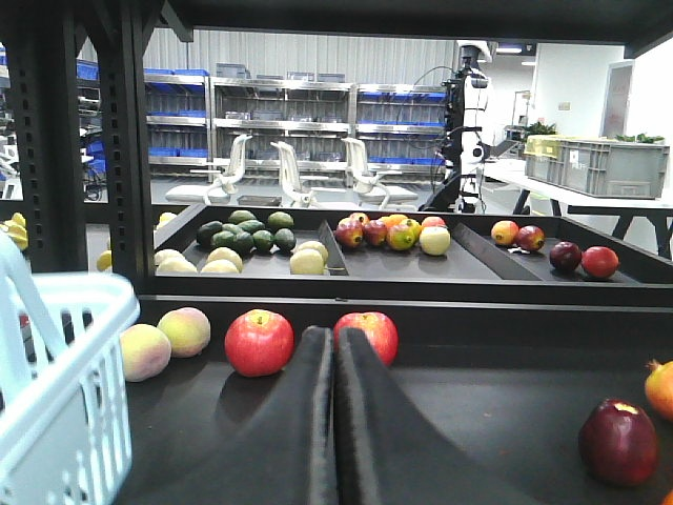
Answer this for the image: point x=470, y=102 closer to the camera than point x=25, y=65? True or false? Answer: false
Tell which is farther away: point x=358, y=340 or point x=280, y=334. Answer: point x=280, y=334
Order point x=644, y=308 and point x=467, y=134 by distance to the camera: which is closest? Answer: point x=644, y=308
depth from camera for point x=554, y=19
Measure in inches. Digits only. Answer: 44.2
For the log: distance between point x=358, y=340 and point x=280, y=334 (inches)? Digits only. Answer: 25.0
how far is it point x=467, y=134 to point x=25, y=65
Measure in inches. Digits only. Answer: 72.1
